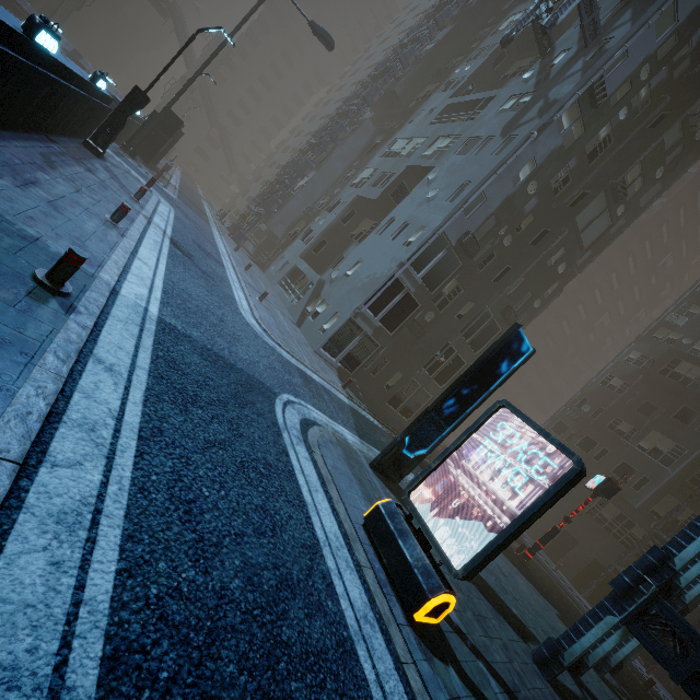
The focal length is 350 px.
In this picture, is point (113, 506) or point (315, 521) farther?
point (315, 521)

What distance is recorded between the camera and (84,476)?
9.89 ft

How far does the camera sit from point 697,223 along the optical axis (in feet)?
164

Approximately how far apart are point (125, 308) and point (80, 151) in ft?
34.2

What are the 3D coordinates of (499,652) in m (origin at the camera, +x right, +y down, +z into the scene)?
(2.83, 5.73, 6.63)

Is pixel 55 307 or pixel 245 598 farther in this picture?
pixel 55 307

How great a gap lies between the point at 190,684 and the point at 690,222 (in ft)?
236

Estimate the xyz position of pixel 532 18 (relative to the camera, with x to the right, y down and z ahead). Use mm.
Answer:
(9276, -16909, 17828)

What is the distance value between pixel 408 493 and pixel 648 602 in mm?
5627

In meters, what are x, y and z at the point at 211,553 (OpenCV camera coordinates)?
(-1.34, 1.98, 3.40)

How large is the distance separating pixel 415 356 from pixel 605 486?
10912 millimetres

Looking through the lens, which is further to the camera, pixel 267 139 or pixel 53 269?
pixel 267 139

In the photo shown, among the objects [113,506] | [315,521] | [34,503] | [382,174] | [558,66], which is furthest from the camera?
[382,174]

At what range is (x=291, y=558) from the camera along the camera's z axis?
4.25m

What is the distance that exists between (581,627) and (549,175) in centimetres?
1873

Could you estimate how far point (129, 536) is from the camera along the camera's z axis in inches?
114

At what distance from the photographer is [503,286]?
65.9 feet

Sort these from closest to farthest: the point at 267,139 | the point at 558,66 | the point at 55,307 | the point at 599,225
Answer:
the point at 55,307 < the point at 558,66 < the point at 599,225 < the point at 267,139

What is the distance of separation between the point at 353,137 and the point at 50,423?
31497 millimetres

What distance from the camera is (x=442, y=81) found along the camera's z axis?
89.1ft

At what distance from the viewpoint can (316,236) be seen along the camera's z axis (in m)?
25.3

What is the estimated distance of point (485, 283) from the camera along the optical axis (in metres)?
20.9

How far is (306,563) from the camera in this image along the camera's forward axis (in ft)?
14.4
